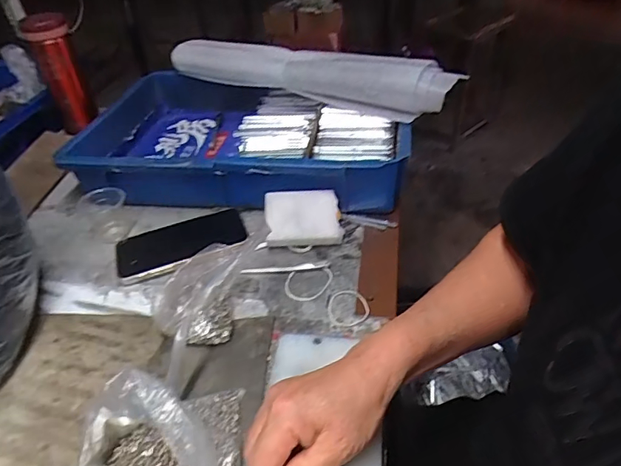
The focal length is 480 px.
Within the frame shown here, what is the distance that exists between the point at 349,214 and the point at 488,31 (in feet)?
3.862

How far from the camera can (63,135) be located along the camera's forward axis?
2.419 ft

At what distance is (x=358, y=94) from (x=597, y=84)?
156.4 cm

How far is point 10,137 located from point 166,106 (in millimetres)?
223

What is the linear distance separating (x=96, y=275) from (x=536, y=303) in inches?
17.08

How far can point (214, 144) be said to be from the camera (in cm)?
69.4

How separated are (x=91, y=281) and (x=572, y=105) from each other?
1.749 meters

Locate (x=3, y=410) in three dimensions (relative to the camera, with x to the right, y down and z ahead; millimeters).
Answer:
(-254, 147, 395)

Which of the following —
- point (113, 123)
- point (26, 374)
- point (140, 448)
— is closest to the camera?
point (140, 448)

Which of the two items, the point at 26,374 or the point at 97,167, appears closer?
the point at 26,374

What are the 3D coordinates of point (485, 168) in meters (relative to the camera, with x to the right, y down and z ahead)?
(0.594, -0.220, 1.620)

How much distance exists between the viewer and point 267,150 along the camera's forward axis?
0.623 meters

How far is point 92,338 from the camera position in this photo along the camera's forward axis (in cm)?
44.9

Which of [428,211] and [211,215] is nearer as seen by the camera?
[211,215]

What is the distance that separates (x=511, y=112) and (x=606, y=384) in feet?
5.563

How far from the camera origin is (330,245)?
523 mm

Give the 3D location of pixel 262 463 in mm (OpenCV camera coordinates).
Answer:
(-29, 140, 289)

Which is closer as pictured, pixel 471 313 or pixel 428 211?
pixel 471 313

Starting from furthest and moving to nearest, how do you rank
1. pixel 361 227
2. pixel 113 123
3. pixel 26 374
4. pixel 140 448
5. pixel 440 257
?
pixel 440 257, pixel 113 123, pixel 361 227, pixel 26 374, pixel 140 448

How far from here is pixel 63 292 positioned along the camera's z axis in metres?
0.497

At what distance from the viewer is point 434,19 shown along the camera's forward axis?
1.583m

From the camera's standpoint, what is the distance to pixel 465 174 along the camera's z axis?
5.264 ft

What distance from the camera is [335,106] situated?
601mm
